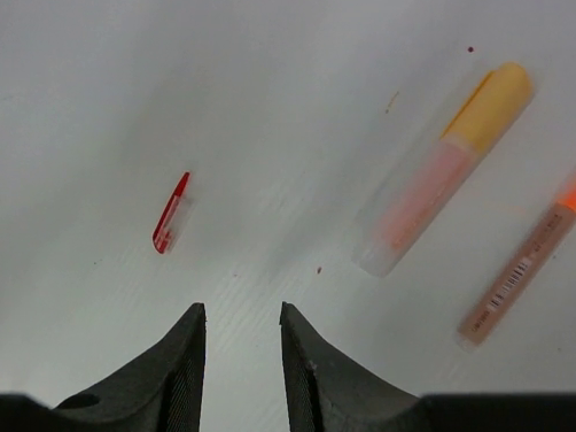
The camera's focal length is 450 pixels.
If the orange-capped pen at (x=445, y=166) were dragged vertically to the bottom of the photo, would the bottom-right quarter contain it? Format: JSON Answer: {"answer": "yes"}
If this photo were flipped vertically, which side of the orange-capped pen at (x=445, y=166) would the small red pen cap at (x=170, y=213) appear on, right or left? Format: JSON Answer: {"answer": "left"}
